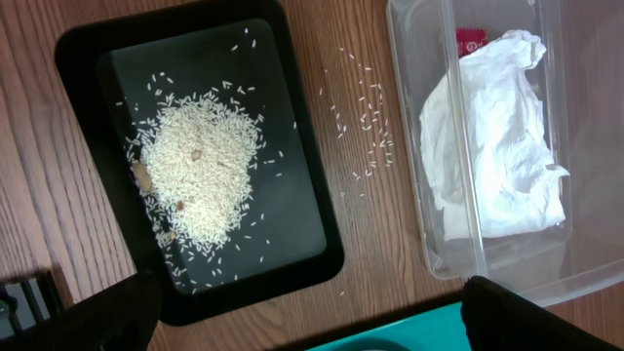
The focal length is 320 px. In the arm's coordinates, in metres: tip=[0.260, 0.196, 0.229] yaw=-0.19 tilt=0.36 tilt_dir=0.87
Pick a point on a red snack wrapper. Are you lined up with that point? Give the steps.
Red snack wrapper: at (471, 37)
Going straight down, the gripper lands at: (270, 176)
Error right in the image: about 0.184 m
Error up in the image: about 0.135 m
Image right, in the arm's axes = (cos(yaw), sin(yaw)) = (cos(-0.19), sin(-0.19)) = (0.982, -0.189)
Image up, in the arm's axes = (-sin(yaw), cos(yaw)) = (0.189, 0.982)
Move = error right * image right + error up * image up = 0.184 * (0.982, -0.189) + 0.135 * (0.189, 0.982) = (0.206, 0.098) m
Goal = tip + move = (0.260, 0.196) + (0.206, 0.098) = (0.466, 0.294) m
Length of the move = sqrt(0.206^2 + 0.098^2) = 0.228 m
Lined up (within 0.02 m)? 0.228 >= 0.02, so no
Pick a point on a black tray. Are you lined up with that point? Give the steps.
Black tray: at (176, 40)
Going straight down, the gripper lands at: (270, 176)
Error right in the image: about -0.085 m
Error up in the image: about 0.128 m
Image right, in the arm's axes = (cos(yaw), sin(yaw)) = (cos(-0.19), sin(-0.19)) = (0.982, -0.189)
Image up, in the arm's axes = (-sin(yaw), cos(yaw)) = (0.189, 0.982)
Move = error right * image right + error up * image up = -0.085 * (0.982, -0.189) + 0.128 * (0.189, 0.982) = (-0.059, 0.142) m
Goal = tip + move = (0.260, 0.196) + (-0.059, 0.142) = (0.201, 0.338) m
Length of the move = sqrt((-0.059)^2 + 0.142^2) = 0.154 m
Lined up (within 0.02 m)? 0.154 >= 0.02, so no
